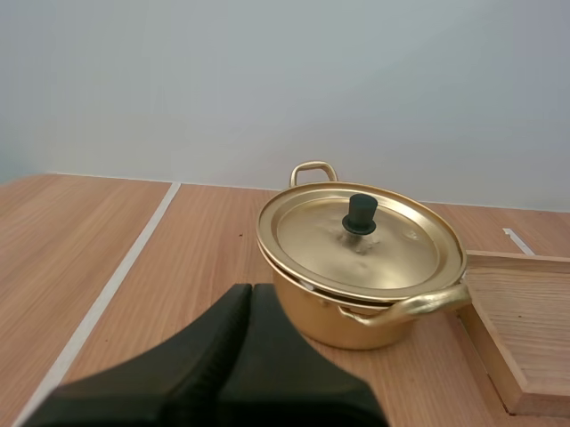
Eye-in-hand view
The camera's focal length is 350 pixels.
1. What's the camera depth reading for point (x=321, y=323)?
Around 25.5 centimetres
2. Tell me if point (x=246, y=91) is nearer to the camera than 99 centimetres.
Yep
3. Find the distance between point (x=474, y=335) and the camera.
Around 28.6 centimetres
4. What's the depth of point (x=77, y=108) in this frame?
Around 43.7 centimetres
5. Need the closer of point (x=286, y=149) and point (x=25, y=382) to the camera.
Point (x=25, y=382)
